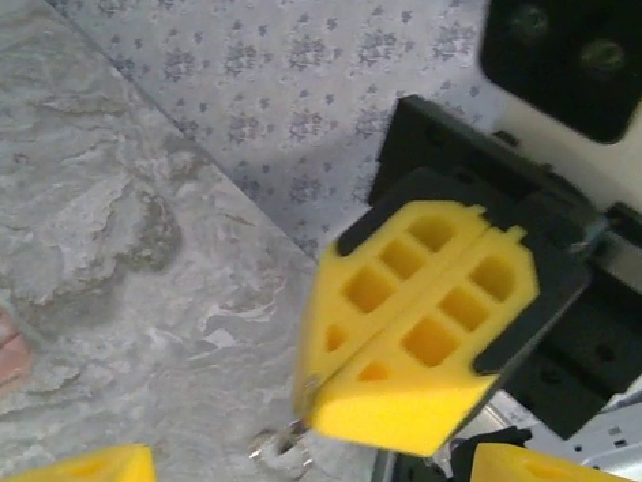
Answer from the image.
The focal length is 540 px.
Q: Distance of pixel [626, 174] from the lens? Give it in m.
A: Depth: 0.151 metres.
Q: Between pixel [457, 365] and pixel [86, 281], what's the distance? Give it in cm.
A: ~37.7 centimetres
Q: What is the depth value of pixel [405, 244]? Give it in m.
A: It's 0.135 metres away.
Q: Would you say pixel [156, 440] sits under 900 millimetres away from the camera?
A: yes
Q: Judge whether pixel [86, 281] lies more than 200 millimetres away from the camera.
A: yes
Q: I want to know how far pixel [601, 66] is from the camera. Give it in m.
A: The depth is 0.118 metres.
